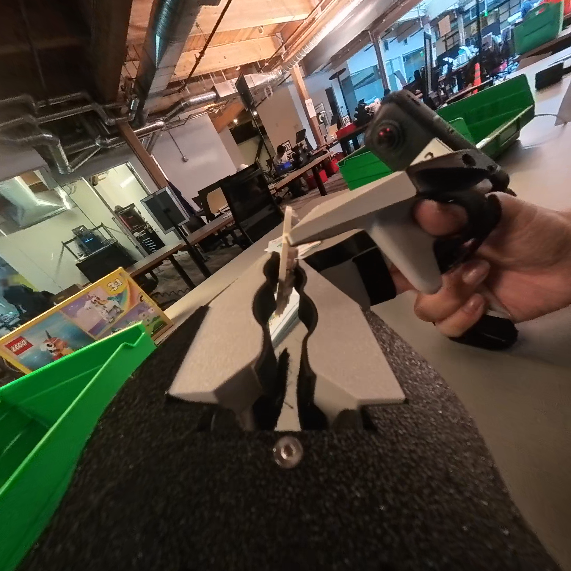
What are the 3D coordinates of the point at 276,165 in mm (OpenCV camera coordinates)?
(-175, -2247, 4474)

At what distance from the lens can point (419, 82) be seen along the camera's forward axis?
1821 mm

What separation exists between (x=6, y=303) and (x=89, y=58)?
4.56 meters

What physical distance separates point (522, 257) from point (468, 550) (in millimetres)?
160

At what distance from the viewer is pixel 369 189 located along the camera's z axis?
4.22 inches

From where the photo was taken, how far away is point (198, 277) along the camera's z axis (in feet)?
12.32

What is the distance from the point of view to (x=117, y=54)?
304.9 centimetres

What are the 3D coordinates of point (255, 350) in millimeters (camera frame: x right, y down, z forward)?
(-10, 21, 77)

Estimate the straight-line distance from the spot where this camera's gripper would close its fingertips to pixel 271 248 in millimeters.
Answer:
455

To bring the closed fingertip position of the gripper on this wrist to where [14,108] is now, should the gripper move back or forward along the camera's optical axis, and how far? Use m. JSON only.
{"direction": "forward", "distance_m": 3.052}

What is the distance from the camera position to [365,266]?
17.6 cm

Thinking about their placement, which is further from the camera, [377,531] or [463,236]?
[463,236]

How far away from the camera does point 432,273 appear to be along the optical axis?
0.379 feet

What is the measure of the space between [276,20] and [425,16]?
3.00m

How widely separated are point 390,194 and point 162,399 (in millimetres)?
115

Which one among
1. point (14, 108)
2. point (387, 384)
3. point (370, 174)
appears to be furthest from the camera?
point (14, 108)

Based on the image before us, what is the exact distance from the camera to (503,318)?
16.2cm

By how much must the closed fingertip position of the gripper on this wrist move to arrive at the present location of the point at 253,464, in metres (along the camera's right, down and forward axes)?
(-0.007, 0.051, -0.104)

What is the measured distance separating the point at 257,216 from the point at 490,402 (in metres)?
2.29

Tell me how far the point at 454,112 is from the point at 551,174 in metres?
0.31

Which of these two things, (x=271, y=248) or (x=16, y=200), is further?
(x=16, y=200)

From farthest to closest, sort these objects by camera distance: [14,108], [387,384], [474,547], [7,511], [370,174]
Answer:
[14,108] → [370,174] → [7,511] → [387,384] → [474,547]

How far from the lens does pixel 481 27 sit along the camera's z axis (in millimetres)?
3874

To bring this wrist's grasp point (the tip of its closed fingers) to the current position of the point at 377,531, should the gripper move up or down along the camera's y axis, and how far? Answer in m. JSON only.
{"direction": "down", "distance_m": 0.056}

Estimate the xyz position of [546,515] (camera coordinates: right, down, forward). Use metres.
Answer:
(0.112, 0.099, 0.103)

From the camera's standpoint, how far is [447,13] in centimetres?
450.8

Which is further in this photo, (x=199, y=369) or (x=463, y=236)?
(x=463, y=236)
